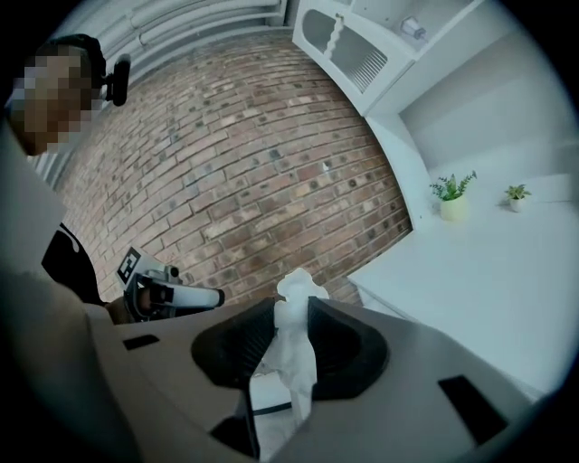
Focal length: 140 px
> From where this photo was taken, how far away is pixel (224, 152)? [inches] Tell me briefly.
18.5 in, roughly.
> please estimate depth for pixel (209, 229)
[inches] Tell me briefly.
I'd estimate 18.5 in.
> Any idea how far pixel (209, 229) is from pixel (284, 139)? [inches] Tell me briefly.
The distance is about 18.2 in.
> What depth would a depth sensor at the camera report for pixel (287, 222)? [inches] Tell me briefly.
I'd estimate 20.1 in.
> I'd like the distance from the camera to pixel (228, 282). [inches] Tell me briefly.
Pixel (228, 282) sits about 19.0 in away.
> Depth reading at pixel (284, 139)? [inches] Tell me briefly.
I'd say 19.8 in.
> What's the distance from my viewpoint to pixel (317, 151)? [inches] Tell me briefly.
Around 20.6 in.
